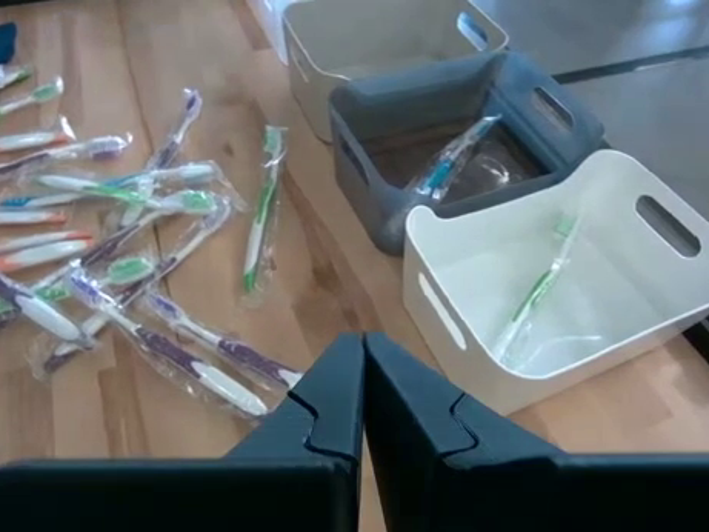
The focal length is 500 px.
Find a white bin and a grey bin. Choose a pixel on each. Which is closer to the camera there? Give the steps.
White bin: at (639, 286), depth: about 38.8 cm
Grey bin: at (403, 113), depth: about 45.4 cm
Compare the depths: 38.8 < 45.4
Closer: white bin
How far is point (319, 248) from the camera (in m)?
0.417
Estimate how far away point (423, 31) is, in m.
0.553
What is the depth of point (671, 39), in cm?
223.0
